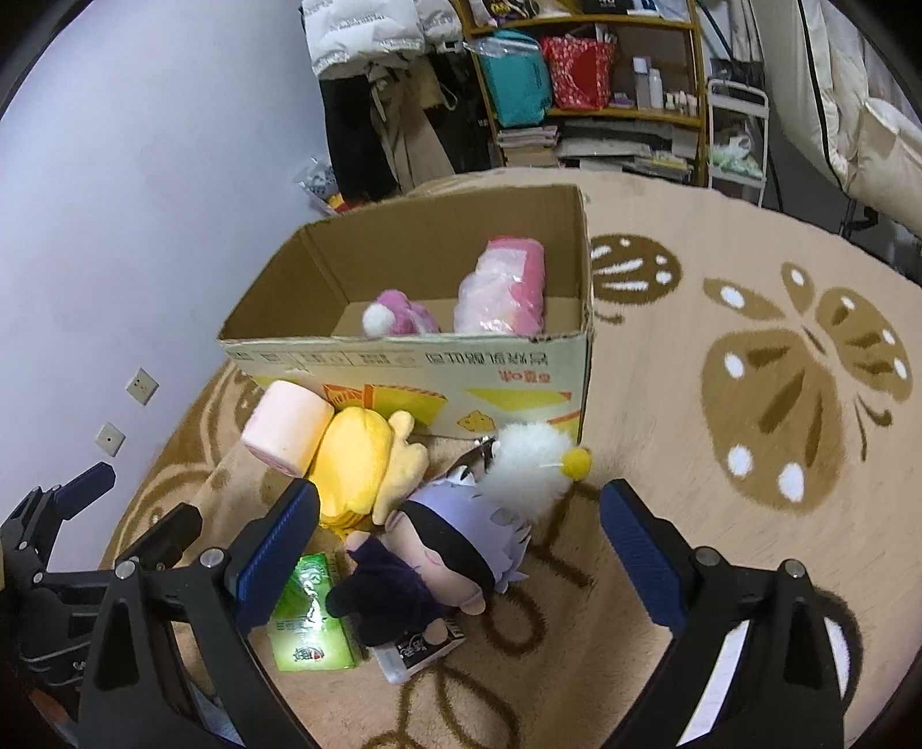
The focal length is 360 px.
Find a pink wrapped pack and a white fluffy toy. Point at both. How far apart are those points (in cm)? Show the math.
Pink wrapped pack: at (505, 286), depth ≈ 22.5 cm
White fluffy toy: at (528, 464), depth ≈ 17.7 cm
Gap in the image plane ≈ 10.5 cm
Depth gap = 22.5 - 17.7 = 4.8 cm
Straight-line distance = sqrt(gap in the image plane^2 + depth gap^2) = sqrt(10.5^2 + 4.8^2) = 11.5 cm
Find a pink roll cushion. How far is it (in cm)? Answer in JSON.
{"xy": [286, 424], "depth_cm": 20.4}
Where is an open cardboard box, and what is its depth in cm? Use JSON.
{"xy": [415, 375], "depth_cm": 18.4}
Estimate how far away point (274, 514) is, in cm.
8.6
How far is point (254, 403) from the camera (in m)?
0.34
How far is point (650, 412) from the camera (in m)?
0.22
